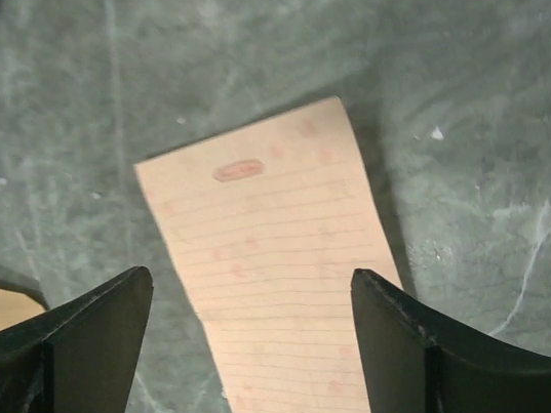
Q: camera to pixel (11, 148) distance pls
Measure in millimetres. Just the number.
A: 334
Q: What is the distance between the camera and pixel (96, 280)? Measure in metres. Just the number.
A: 0.332
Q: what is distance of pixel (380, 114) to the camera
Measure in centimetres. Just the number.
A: 19.3
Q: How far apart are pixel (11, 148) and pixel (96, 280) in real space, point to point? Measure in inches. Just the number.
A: 4.7
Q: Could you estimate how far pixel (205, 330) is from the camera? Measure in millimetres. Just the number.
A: 288
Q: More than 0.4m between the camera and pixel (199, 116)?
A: no
